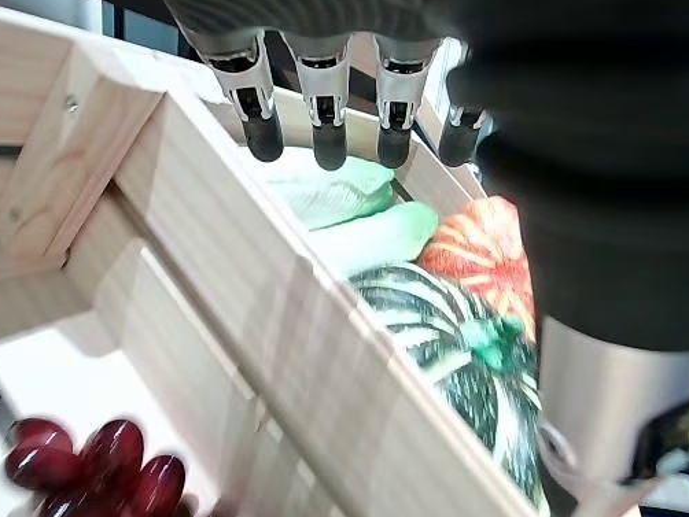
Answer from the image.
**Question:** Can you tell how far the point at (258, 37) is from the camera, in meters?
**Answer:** Roughly 0.107m.

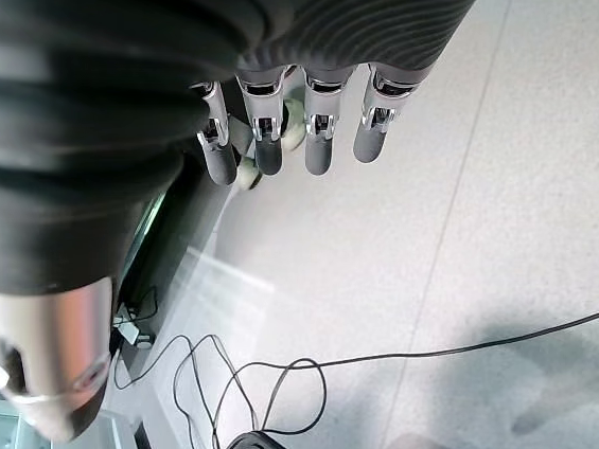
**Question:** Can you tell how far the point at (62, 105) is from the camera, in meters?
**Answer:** Roughly 0.038m.

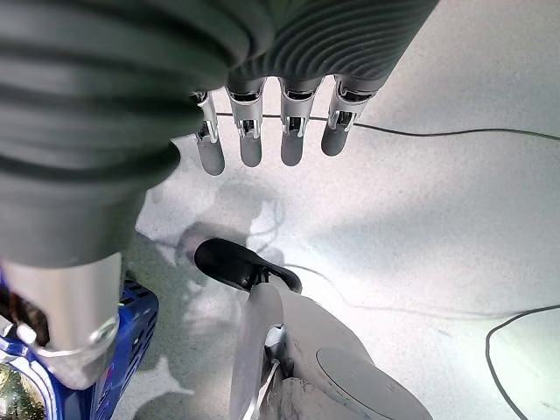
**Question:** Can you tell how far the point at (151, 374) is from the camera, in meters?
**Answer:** Roughly 0.499m.

